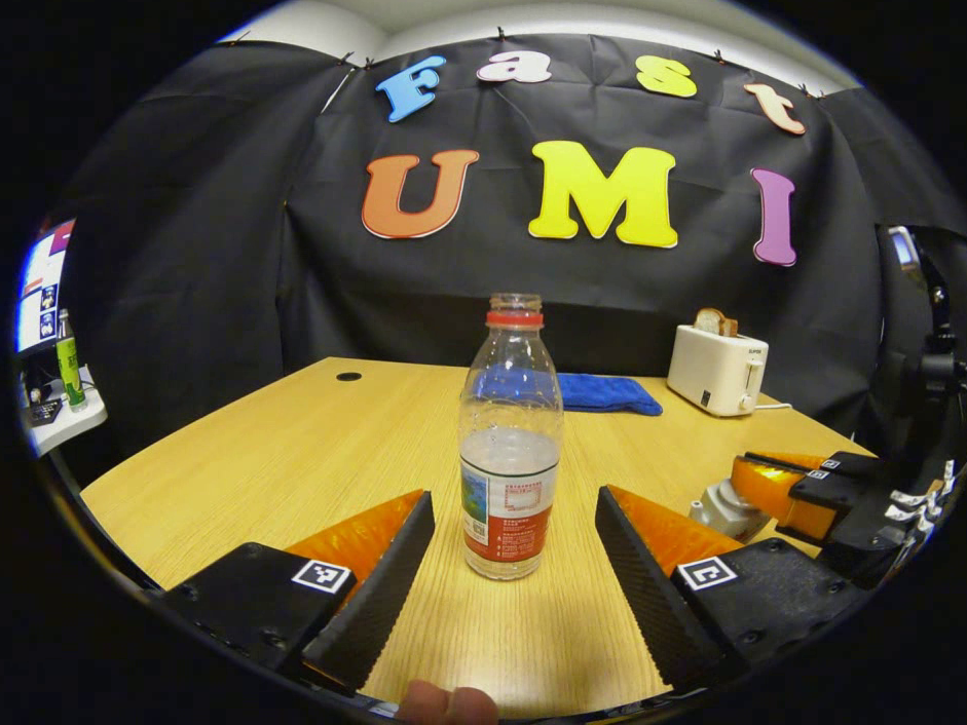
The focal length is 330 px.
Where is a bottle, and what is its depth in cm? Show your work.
Location: (510, 403)
Edge pixels: (458, 434), (561, 438)
Apparent span = sqrt((561 - 458)^2 + (438 - 434)^2) = 103 px
Actual span: about 5.2 cm
Distance = focal length * actual span / apparent span = 330 * 5.2 / 103 = 16.7 cm
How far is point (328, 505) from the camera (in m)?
0.236
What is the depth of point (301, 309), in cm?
72.3
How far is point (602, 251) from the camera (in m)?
0.640
